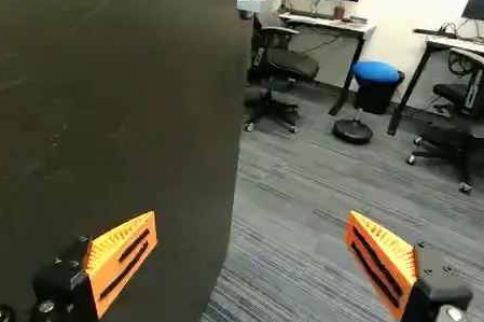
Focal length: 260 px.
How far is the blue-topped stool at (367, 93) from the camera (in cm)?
186.5
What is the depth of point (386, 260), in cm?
13.3
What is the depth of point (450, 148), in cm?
204.8
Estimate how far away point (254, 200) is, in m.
1.486
